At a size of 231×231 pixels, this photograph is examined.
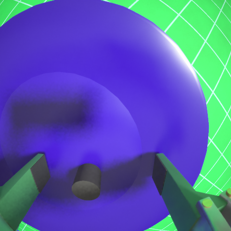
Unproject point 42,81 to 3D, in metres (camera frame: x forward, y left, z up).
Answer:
(0.076, 0.050, 0.024)

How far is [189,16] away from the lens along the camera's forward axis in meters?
0.075

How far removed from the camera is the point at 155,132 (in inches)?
3.29

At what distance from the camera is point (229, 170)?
0.365ft

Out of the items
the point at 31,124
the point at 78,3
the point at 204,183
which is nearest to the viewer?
the point at 78,3

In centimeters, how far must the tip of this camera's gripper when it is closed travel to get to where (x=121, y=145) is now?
2.4

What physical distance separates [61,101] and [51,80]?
16 mm

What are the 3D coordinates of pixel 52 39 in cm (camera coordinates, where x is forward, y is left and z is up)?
(6.4, 4.0, 4.8)

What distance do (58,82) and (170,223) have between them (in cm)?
21.0

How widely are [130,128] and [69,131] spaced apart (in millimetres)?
41

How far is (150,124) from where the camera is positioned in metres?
0.083

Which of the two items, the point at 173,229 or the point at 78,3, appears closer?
the point at 78,3

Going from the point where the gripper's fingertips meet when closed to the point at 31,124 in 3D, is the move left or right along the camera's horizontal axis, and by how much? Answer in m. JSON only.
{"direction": "left", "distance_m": 0.050}

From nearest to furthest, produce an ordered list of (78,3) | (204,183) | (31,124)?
(78,3)
(31,124)
(204,183)

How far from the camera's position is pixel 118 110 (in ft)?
0.272

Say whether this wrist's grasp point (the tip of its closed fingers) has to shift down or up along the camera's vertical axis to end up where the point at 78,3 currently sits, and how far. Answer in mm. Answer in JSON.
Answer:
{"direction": "up", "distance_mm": 103}

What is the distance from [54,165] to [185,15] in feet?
0.546

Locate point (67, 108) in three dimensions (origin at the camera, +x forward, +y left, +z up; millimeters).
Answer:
(81, 32, 5)

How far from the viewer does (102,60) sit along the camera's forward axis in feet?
0.235

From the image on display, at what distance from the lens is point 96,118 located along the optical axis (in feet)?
0.273

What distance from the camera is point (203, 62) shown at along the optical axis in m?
0.083

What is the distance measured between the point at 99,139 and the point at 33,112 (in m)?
0.052

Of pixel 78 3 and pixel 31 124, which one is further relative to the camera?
pixel 31 124

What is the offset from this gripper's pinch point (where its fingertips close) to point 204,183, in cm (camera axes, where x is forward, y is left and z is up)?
(2.6, -11.6, -4.1)

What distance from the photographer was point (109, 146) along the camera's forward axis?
8.7 cm

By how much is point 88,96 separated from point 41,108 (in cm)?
3.5
